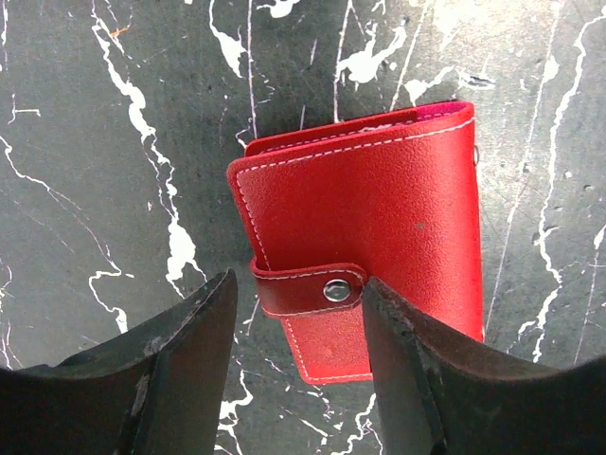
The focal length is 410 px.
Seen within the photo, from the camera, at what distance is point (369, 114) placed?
0.133 meters

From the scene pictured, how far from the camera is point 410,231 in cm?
13.5

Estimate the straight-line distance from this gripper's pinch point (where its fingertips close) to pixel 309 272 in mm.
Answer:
9

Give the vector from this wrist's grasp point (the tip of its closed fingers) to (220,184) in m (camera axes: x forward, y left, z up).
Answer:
(0.001, 0.028, 0.035)

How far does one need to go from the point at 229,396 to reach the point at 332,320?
0.085 meters

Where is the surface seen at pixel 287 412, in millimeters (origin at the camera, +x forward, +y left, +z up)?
(206, 8, -94)

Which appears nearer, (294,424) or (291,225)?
(291,225)

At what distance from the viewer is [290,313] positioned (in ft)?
0.495

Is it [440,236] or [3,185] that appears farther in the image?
[3,185]

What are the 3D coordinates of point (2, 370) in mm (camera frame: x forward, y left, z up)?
(40, 30, -14)

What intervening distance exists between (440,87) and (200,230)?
100 millimetres

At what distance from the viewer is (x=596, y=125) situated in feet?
0.418

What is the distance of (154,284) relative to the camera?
0.574 ft

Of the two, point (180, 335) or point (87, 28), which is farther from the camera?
point (87, 28)

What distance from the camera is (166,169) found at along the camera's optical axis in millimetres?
149

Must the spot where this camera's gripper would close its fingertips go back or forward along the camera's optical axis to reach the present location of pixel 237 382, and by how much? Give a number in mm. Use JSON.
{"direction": "forward", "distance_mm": 50}

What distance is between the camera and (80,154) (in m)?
0.149

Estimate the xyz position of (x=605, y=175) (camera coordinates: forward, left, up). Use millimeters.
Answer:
(134, -100, 17)

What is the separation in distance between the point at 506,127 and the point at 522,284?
0.209ft

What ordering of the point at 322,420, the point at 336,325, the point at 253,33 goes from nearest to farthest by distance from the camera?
the point at 253,33 < the point at 336,325 < the point at 322,420

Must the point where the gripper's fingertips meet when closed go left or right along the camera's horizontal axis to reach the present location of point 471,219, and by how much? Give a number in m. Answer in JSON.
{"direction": "right", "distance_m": 0.058}

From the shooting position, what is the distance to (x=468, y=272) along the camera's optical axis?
14.4 cm

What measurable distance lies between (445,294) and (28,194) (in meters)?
0.163

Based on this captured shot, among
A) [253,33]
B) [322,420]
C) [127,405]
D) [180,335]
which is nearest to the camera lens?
[127,405]

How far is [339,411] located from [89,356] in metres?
0.154

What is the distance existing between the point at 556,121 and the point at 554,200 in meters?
0.028

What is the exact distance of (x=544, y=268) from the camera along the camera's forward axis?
15.3 centimetres
